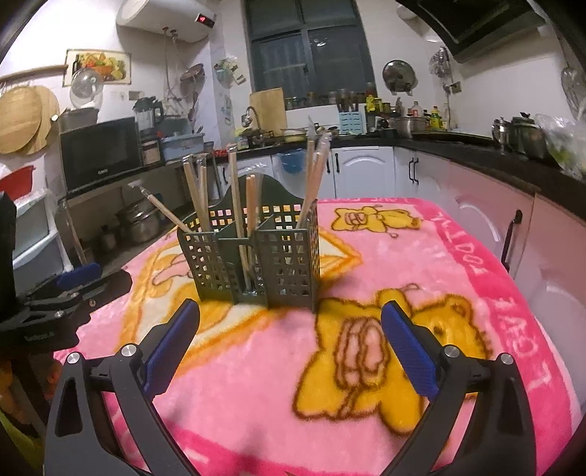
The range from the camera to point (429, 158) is 72.0cm.
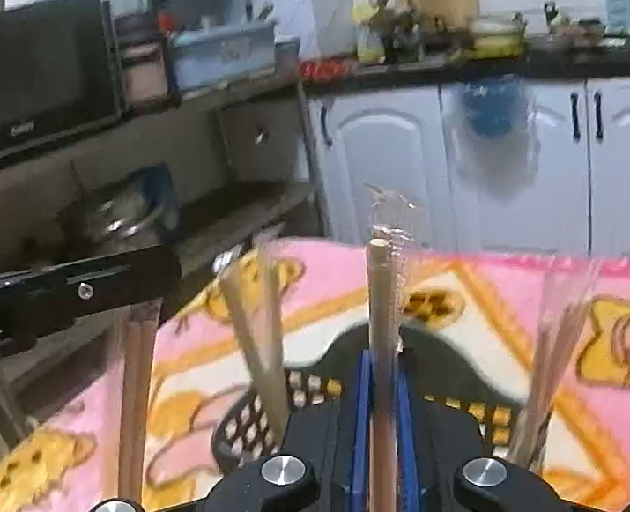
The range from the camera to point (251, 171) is 186.5cm.
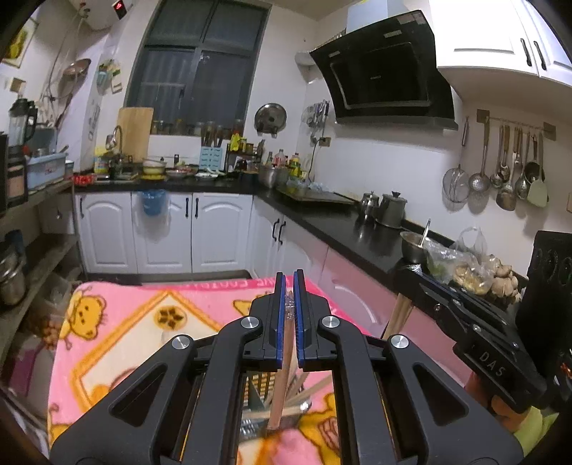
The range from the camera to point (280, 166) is 165.5cm.
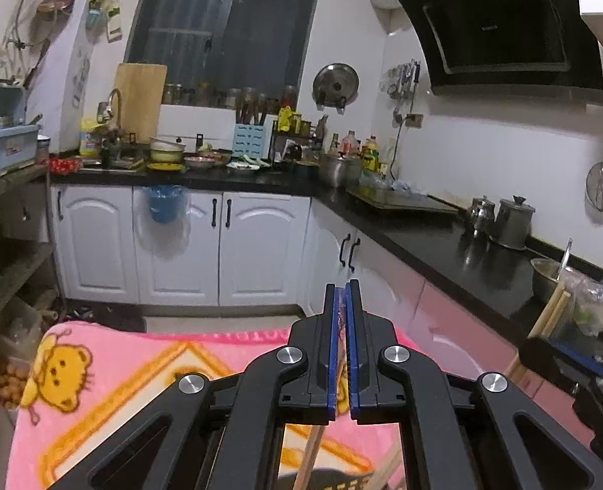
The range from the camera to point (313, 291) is 143.1cm.
